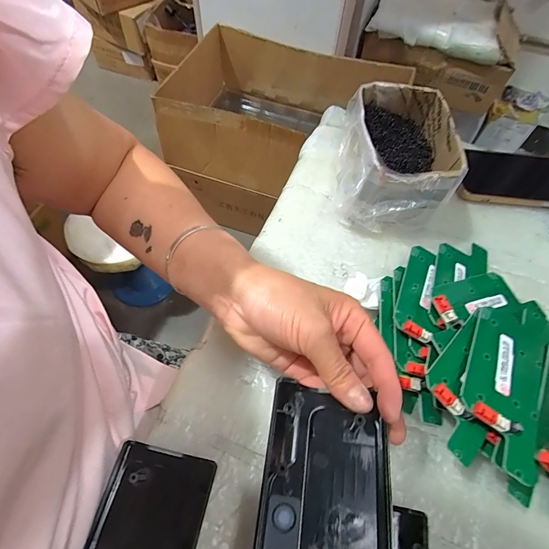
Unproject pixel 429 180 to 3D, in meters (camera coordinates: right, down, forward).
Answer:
(0.136, -0.082, 0.305)

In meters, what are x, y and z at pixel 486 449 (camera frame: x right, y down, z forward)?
(0.150, 0.124, 0.247)

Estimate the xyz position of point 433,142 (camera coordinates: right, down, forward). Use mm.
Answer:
(166, -138, 363)

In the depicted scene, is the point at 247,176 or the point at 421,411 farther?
the point at 247,176

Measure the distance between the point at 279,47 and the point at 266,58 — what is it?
79mm

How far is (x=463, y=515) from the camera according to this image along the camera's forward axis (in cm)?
24.0

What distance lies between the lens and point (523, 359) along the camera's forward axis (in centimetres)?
26.1

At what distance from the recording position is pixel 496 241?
36.4 cm

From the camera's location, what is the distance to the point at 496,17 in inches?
50.63

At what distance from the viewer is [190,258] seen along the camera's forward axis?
0.245 meters

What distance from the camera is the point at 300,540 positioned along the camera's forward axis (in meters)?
0.178

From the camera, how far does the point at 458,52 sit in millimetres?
1189

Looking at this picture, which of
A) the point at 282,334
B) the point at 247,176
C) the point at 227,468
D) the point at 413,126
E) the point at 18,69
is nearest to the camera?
the point at 18,69

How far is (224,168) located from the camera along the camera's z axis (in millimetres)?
1120

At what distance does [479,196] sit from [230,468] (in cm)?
36.8

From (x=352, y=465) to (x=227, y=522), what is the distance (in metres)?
0.102

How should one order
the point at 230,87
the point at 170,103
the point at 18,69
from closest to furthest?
the point at 18,69 → the point at 170,103 → the point at 230,87

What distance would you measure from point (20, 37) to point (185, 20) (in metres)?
1.903

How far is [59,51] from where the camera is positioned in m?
0.129

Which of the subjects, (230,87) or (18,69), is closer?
(18,69)

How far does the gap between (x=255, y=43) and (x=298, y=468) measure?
1.382 metres

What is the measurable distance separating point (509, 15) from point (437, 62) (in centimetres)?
32.6

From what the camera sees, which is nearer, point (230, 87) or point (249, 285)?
point (249, 285)
